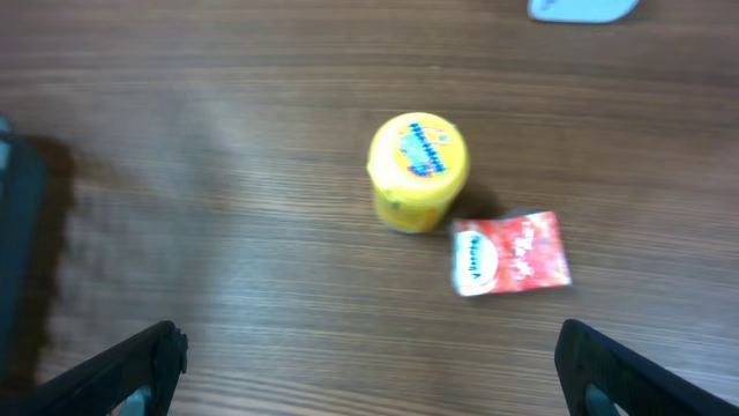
In the real world, how wide is the red-and-white packet? Answer in cm.
Answer: 4.9
Which is nearest the camera out of the red-and-white packet and the yellow container?
Answer: yellow container
Guess the length of the red-and-white packet. Answer in cm.
Answer: 7.3
